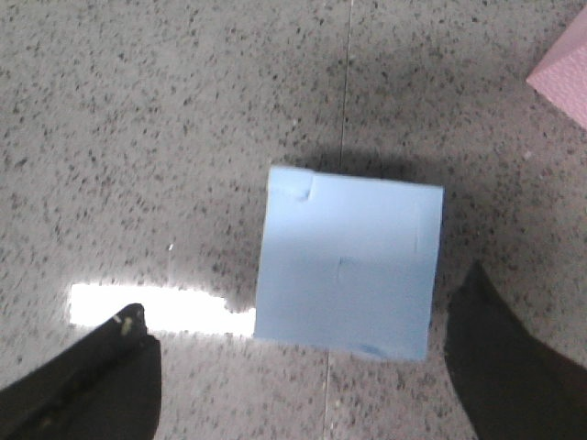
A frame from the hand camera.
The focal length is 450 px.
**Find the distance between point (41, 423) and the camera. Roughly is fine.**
Depth: 7 centimeters.

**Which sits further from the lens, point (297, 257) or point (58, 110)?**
Looks like point (58, 110).

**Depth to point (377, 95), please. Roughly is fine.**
Approximately 22 centimeters.

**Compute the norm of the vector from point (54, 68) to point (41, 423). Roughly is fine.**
~20 centimeters

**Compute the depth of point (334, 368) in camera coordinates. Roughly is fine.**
It's roughly 22 centimeters from the lens.

